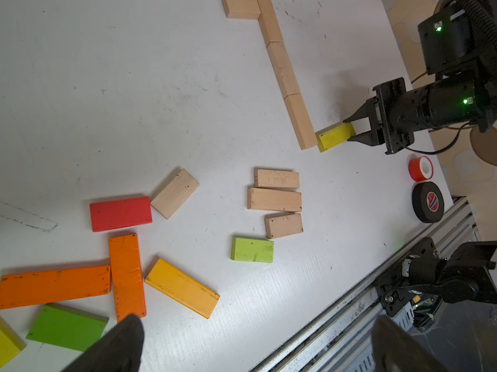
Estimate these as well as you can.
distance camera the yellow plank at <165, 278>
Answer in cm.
27 centimeters
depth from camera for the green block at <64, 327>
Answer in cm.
23 centimeters
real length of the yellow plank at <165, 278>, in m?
0.09 meters
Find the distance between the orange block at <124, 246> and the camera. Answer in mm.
259 millimeters
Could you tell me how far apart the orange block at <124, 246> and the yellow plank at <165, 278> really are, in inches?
2 inches
